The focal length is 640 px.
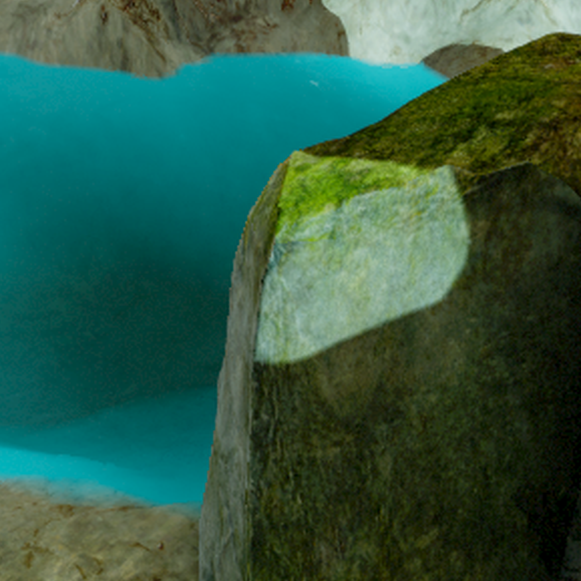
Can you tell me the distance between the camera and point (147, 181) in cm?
1771

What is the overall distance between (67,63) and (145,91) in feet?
6.42

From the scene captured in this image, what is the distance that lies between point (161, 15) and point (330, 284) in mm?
14907

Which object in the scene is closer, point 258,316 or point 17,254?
point 258,316

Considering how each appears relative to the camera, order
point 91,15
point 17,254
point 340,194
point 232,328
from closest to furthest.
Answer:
point 340,194 → point 232,328 → point 91,15 → point 17,254

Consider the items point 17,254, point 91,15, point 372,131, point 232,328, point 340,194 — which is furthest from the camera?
point 17,254

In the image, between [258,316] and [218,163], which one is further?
[218,163]

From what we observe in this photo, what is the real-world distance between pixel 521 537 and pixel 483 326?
147cm

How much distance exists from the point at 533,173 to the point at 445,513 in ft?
7.72

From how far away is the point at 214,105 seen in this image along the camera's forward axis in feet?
58.2

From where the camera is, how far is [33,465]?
9.06m

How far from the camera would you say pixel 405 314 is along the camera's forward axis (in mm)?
4186

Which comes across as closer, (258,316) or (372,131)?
(258,316)

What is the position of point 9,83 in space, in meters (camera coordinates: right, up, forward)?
(-6.86, 5.10, 17.46)

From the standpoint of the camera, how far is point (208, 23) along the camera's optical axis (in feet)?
59.5

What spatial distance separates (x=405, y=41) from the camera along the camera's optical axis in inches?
730

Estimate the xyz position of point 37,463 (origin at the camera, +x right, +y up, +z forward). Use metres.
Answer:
(-3.37, -2.38, 9.13)

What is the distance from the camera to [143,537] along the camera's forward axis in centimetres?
775

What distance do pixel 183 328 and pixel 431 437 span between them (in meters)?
13.8

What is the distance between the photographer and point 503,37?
1768cm

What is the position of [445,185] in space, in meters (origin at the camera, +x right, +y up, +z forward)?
(1.00, 0.65, 4.01)

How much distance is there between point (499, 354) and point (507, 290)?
0.43m

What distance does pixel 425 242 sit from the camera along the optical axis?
4.07 meters
